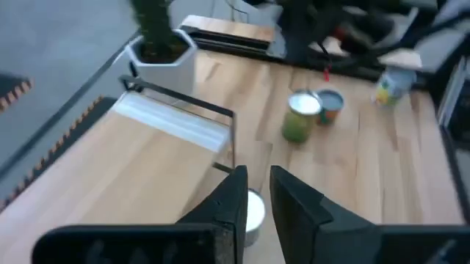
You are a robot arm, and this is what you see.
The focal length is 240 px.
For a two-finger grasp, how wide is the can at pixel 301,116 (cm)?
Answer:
Around 6 cm
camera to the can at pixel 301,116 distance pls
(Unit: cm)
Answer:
Around 46 cm
